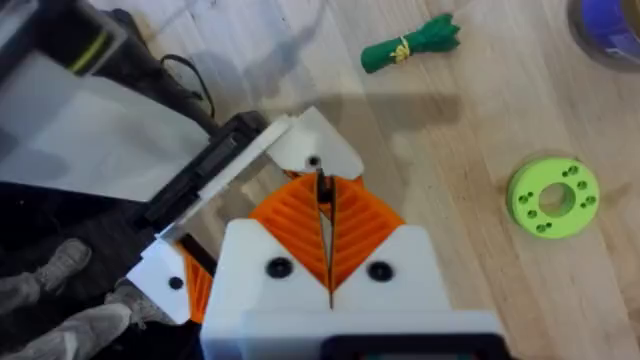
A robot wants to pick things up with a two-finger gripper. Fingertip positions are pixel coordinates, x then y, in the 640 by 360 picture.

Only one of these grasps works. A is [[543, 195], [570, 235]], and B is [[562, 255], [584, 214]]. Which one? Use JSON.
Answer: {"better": "A", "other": "finger_hits_object"}

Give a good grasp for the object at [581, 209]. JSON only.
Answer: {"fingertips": [[522, 237], [546, 197]]}

